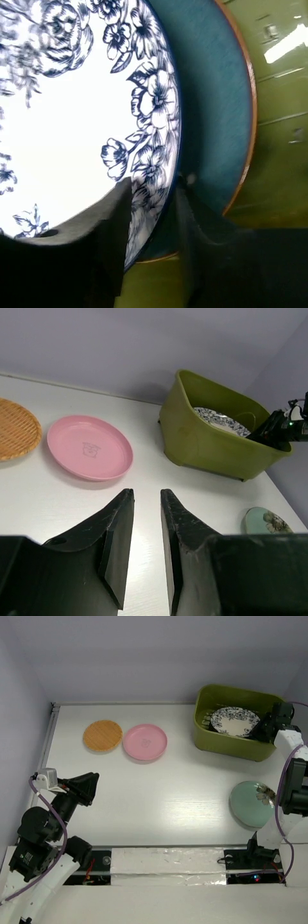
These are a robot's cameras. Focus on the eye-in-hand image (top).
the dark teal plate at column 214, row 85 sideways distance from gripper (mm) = 35 to the right
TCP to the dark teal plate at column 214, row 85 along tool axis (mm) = 43
